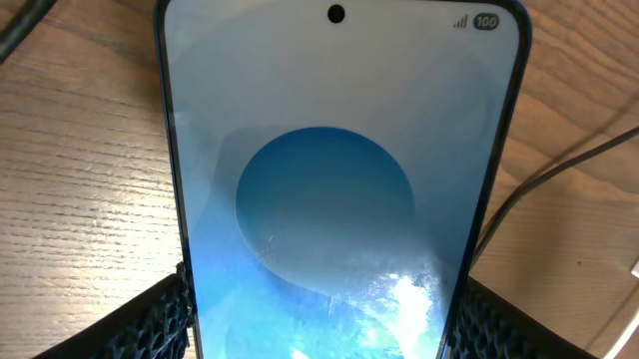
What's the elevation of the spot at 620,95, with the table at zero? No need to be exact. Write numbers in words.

zero centimetres

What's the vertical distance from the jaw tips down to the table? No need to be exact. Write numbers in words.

seven centimetres

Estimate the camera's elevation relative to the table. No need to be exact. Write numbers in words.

fourteen centimetres

